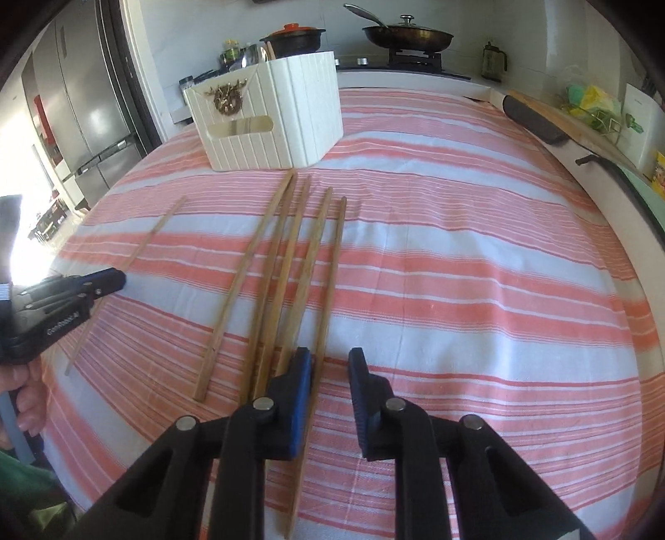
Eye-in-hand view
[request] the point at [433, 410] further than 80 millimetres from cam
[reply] Yes.
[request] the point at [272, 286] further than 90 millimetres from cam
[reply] Yes.
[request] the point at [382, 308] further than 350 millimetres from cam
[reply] No.
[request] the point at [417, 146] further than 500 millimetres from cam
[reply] No.
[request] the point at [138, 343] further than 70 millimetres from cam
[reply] Yes.
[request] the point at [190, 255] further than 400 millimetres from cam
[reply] No.
